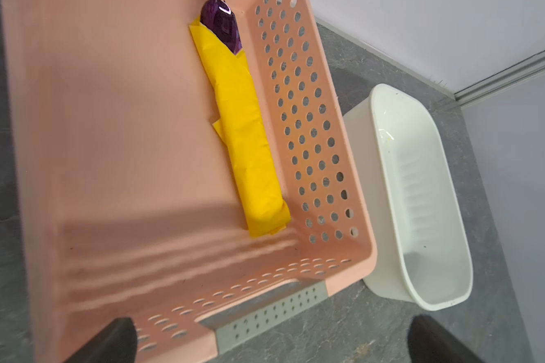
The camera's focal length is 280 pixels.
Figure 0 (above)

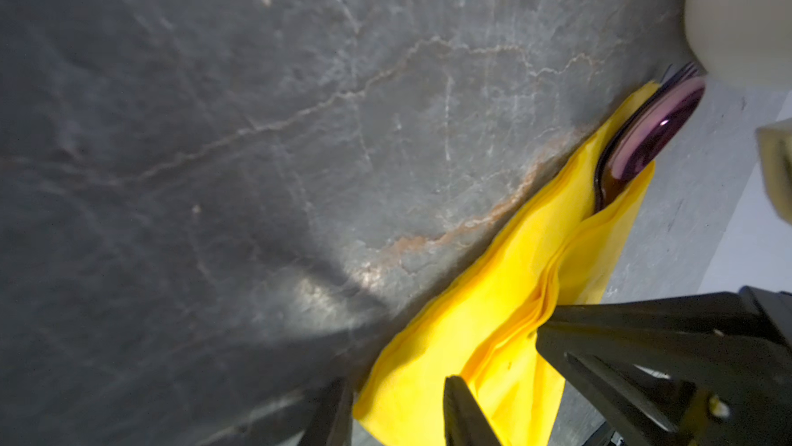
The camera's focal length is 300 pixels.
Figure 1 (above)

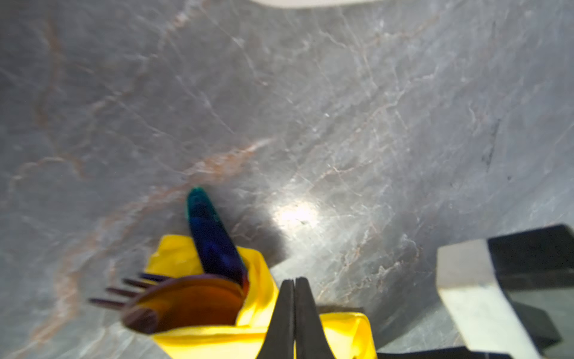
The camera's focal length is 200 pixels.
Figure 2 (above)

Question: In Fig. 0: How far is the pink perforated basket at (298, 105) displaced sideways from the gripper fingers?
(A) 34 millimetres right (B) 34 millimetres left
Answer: (A)

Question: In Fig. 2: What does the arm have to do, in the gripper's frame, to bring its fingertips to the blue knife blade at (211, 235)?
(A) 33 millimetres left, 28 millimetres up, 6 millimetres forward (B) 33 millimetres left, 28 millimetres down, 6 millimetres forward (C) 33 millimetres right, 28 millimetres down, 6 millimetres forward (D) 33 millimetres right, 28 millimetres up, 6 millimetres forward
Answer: (A)

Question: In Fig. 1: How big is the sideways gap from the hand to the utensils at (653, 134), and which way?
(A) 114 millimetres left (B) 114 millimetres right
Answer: (B)

